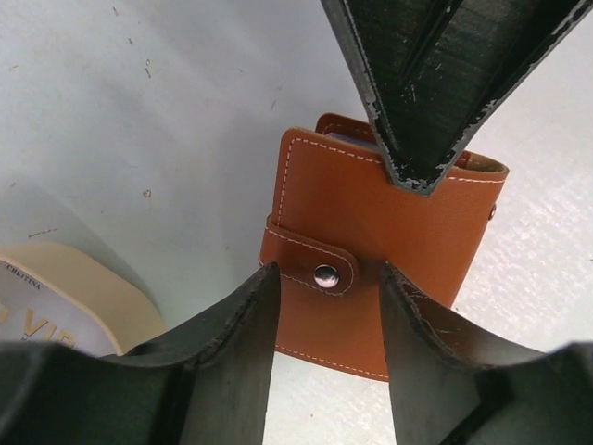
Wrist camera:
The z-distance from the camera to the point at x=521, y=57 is 8 cm.
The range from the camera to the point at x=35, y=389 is 3 cm.
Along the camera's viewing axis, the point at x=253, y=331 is 9 cm out.
